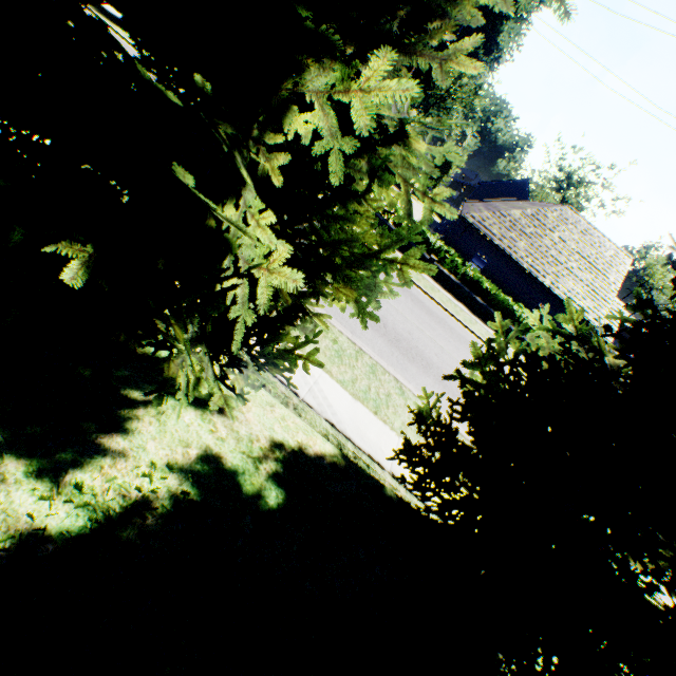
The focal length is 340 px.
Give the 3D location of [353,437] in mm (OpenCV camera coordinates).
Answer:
(302, 1970, 6672)

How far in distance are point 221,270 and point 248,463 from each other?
2651 millimetres

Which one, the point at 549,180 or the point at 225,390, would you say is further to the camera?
the point at 549,180

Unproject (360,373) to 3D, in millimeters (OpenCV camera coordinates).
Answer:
(565, 880, 8406)

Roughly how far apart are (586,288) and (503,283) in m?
5.14

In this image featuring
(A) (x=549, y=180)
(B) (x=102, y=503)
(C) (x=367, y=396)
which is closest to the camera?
(B) (x=102, y=503)

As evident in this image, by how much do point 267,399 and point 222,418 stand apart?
0.83m

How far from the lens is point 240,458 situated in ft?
13.1

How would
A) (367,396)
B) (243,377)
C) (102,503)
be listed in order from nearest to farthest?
(102,503) → (243,377) → (367,396)

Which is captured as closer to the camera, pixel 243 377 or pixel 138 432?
pixel 138 432

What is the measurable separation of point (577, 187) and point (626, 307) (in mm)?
80476

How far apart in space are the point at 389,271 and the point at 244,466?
9.31ft

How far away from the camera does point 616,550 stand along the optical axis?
3.71 metres

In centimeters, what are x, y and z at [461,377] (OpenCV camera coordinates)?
(127, 41, 349)

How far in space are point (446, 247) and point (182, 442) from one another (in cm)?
1911

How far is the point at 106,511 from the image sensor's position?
9.59ft

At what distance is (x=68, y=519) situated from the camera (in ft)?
8.99

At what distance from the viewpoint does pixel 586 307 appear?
68.6 feet

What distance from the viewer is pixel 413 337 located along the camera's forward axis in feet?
40.1

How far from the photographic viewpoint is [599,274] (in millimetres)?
21969

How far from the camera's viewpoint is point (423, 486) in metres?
4.03

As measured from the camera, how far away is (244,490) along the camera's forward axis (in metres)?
3.74
